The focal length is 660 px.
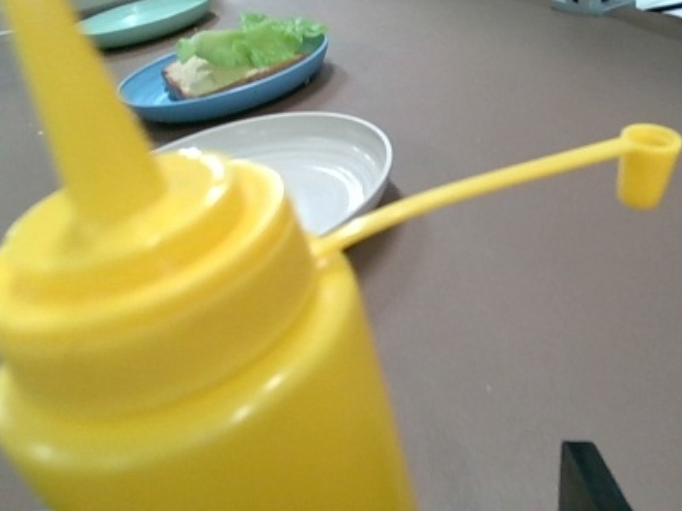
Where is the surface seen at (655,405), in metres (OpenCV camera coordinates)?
(0.108, 0.052, 0.219)

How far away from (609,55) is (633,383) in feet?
1.130

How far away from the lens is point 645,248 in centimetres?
28.8

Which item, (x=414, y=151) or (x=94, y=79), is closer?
(x=94, y=79)

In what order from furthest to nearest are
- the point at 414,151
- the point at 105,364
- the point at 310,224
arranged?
the point at 414,151 > the point at 310,224 > the point at 105,364

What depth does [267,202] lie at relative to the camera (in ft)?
0.245

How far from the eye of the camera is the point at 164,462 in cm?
7.0

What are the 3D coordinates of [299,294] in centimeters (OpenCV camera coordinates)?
(-0.4, 0.4, 7.4)

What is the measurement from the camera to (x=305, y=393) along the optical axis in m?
0.074

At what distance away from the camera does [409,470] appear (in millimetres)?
225

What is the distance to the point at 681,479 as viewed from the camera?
195 millimetres

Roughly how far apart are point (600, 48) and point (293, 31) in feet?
0.887

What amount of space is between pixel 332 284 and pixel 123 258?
2.4cm

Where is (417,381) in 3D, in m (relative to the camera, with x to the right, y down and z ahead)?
(0.030, 0.049, 0.259)

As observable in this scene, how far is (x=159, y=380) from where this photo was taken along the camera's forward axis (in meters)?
0.068

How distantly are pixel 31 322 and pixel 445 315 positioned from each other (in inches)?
9.17

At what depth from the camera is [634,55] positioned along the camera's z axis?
18.73 inches

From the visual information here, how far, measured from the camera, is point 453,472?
8.68 inches

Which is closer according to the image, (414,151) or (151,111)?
(414,151)

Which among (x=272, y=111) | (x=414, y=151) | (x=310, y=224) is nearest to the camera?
(x=310, y=224)

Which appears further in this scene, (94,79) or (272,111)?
(272,111)

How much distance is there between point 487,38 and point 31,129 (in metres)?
0.446
